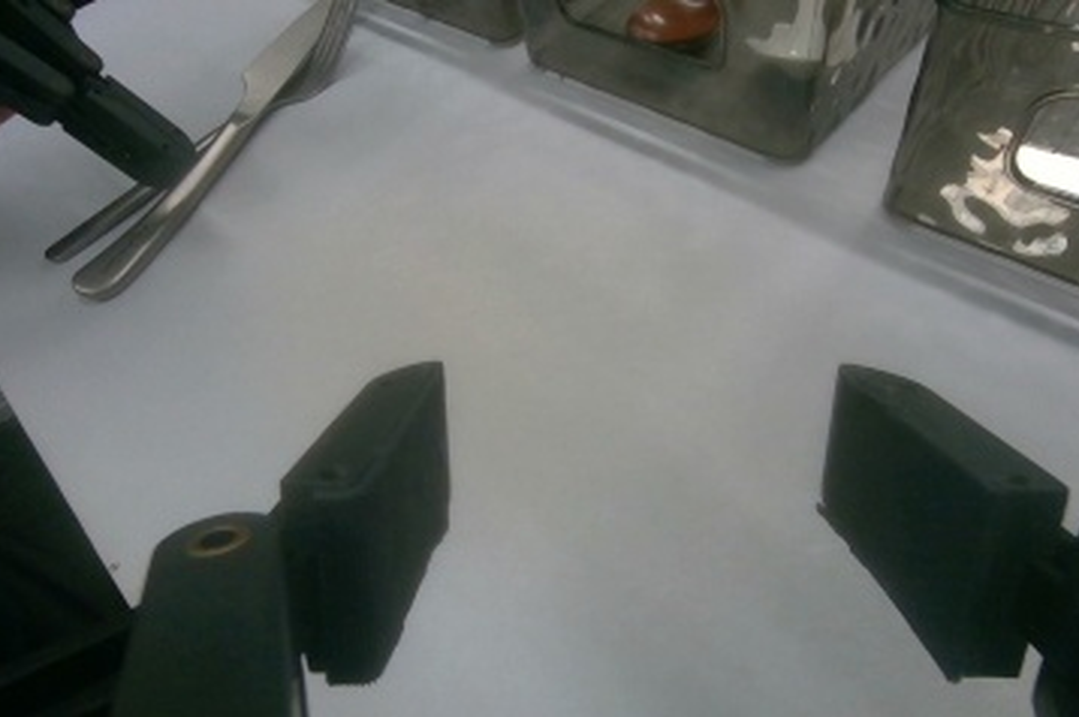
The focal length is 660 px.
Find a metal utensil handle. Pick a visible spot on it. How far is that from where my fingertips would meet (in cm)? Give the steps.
Where the fingertips would meet: pixel (629, 412), depth: about 11.2 cm
Metal utensil handle: pixel (125, 260), depth: about 27.5 cm
Forward = object depth - fingertip depth = 27.5 - 11.2 = 16.3 cm
Right of the fingertips: about -20.0 cm
Down from the fingertips: about -5.2 cm
Total distance = sqrt(forward^2 + right^2 + down^2) = sqrt(16.3^2 + (-20.0)^2 + (-5.2)^2) = 26.3 cm
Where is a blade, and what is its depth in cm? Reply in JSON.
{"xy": [269, 70], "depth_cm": 33.6}
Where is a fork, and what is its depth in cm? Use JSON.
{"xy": [314, 76], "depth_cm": 33.9}
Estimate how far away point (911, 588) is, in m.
0.08
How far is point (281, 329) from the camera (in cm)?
24.7
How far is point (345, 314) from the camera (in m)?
0.25
